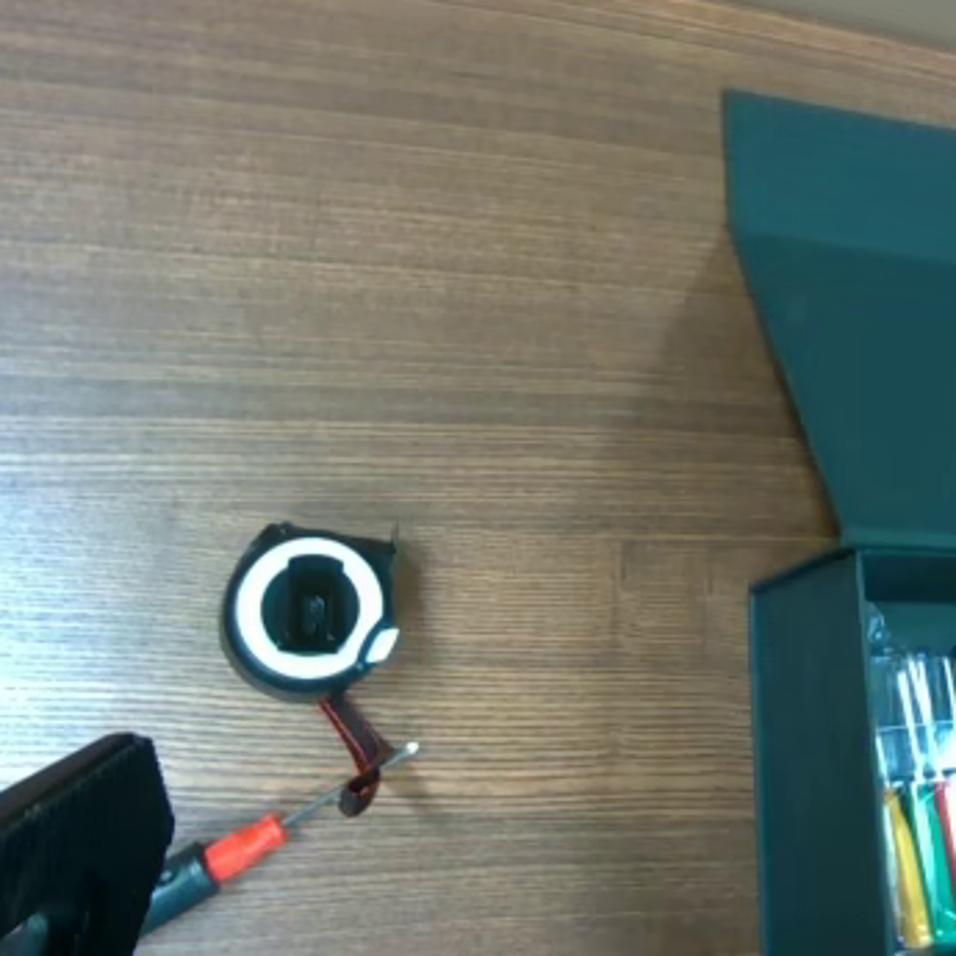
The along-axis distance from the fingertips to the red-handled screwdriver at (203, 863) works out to 122 millimeters.
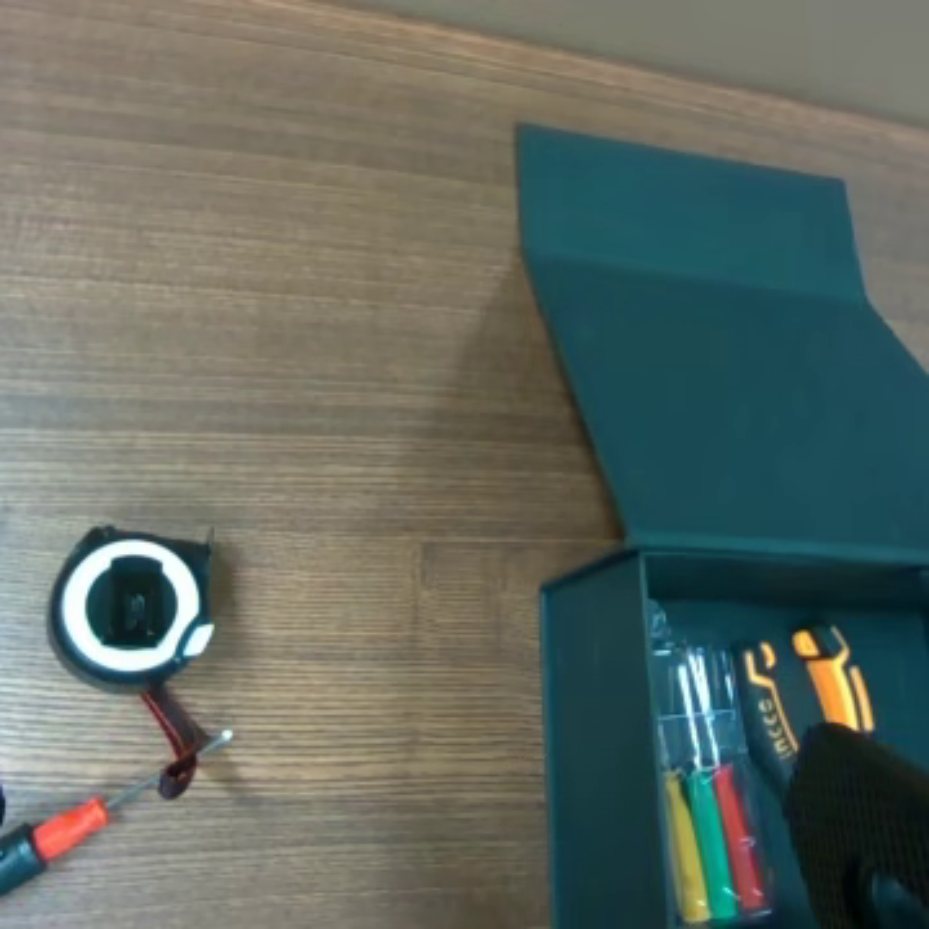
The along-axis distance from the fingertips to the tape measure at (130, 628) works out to 160 millimeters.
